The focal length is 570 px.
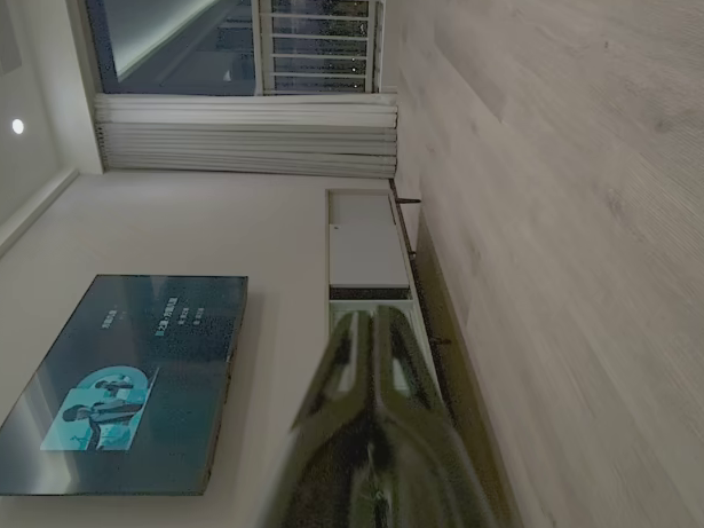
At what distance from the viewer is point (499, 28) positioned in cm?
166.5

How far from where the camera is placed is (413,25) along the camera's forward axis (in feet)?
10.864

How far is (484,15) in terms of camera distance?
1.818m

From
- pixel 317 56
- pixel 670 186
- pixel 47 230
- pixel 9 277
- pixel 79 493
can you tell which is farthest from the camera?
pixel 317 56

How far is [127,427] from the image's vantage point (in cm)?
198.9

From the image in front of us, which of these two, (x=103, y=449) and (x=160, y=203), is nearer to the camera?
(x=103, y=449)

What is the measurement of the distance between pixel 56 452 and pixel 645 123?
193.8cm

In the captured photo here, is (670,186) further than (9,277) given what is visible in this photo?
No

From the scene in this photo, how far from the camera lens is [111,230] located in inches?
130.56

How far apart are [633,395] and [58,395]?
194.2cm

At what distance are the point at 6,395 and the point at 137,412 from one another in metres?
0.602

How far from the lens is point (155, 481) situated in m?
1.811

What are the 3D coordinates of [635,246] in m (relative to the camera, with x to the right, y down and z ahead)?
(0.473, -0.028, 0.934)

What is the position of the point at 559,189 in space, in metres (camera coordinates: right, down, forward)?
(0.461, -0.164, 1.248)

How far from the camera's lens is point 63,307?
8.885 feet

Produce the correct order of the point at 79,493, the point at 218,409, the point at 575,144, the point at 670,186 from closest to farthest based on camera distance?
the point at 670,186, the point at 575,144, the point at 79,493, the point at 218,409

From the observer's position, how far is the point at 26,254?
3098 mm

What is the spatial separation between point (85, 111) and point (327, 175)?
1.759m

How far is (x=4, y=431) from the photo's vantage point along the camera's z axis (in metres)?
1.975

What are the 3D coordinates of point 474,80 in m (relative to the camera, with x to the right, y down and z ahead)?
(0.434, -0.645, 1.971)

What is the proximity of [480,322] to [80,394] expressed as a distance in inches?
57.50

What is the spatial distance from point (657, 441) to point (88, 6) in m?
4.596

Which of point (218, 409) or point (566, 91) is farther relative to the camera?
point (218, 409)
